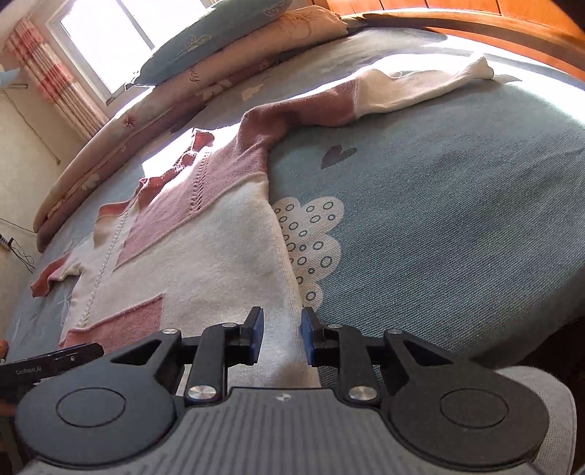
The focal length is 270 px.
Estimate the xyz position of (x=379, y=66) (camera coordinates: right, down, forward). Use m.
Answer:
(0.182, -0.348, 0.404)

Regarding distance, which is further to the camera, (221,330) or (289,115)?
(289,115)

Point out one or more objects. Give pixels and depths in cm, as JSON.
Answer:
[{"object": "blue-grey patterned bedspread", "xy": [456, 204], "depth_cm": 16.8}]

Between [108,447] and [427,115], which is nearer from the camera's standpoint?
[108,447]

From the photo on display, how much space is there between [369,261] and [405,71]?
358mm

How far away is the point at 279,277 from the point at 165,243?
19.5cm

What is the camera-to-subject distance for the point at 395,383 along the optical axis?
6.8 cm

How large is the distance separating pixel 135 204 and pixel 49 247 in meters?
1.01

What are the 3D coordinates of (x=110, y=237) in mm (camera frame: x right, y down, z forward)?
(-353, -27, 475)

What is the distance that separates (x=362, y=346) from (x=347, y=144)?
9.82 inches

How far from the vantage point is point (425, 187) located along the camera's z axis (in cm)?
19.2

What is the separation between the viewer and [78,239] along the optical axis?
0.66 metres

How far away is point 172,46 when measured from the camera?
74.0 centimetres

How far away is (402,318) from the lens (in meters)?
0.15

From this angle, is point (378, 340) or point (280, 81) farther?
point (280, 81)

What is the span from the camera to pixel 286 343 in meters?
0.17

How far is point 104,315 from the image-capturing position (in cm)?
30.2

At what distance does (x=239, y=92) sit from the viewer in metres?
0.74
